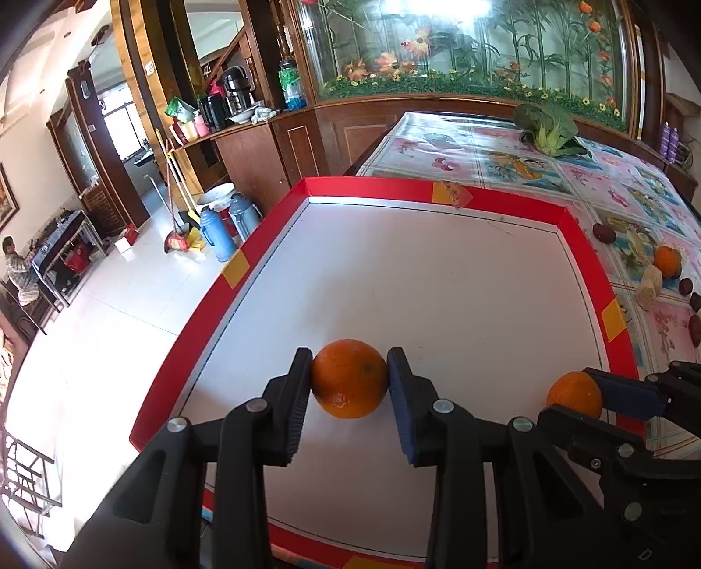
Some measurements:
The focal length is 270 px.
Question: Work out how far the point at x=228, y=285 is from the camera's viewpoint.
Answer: Roughly 16.9 centimeters from the viewpoint.

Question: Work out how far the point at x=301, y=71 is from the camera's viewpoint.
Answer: Roughly 100.6 centimeters from the viewpoint.

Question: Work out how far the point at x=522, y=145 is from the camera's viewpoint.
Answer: Roughly 36.6 centimeters from the viewpoint.

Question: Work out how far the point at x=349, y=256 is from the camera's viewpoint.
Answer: Roughly 19.8 centimeters from the viewpoint.

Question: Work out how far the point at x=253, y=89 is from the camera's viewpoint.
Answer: Roughly 123.5 centimeters from the viewpoint.

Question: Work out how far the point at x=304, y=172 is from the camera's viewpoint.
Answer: Roughly 138.2 centimeters from the viewpoint.

